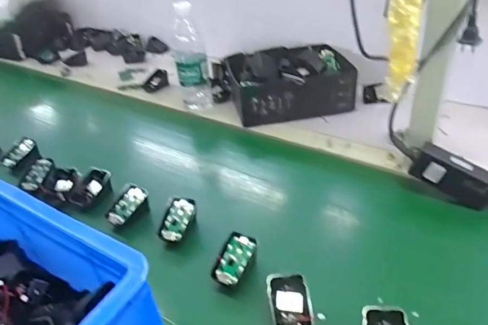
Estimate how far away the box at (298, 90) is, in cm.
85.6
